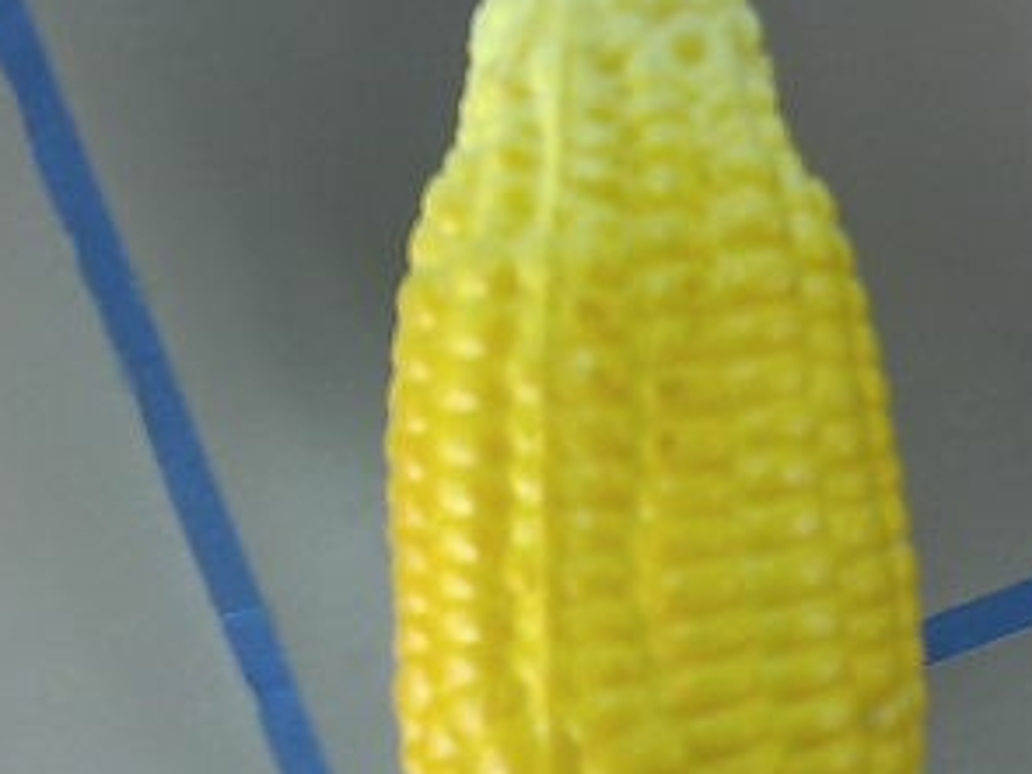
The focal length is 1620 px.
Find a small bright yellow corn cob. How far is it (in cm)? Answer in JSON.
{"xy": [655, 583], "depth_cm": 12.5}
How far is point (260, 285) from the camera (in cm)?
33.1
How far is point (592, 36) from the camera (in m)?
0.129
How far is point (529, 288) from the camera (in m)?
0.127
